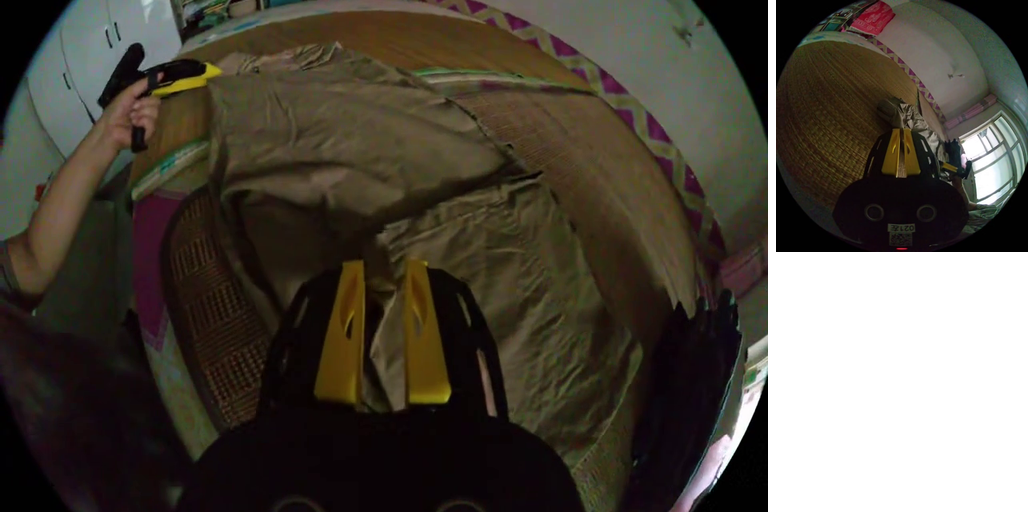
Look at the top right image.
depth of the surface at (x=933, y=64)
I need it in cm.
roughly 150.3 cm
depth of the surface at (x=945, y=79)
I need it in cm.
roughly 170.6 cm
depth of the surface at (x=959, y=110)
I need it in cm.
roughly 224.1 cm
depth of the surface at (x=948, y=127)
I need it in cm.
roughly 237.6 cm
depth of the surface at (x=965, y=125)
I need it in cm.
roughly 199.9 cm
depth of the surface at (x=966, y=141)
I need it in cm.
roughly 186.3 cm
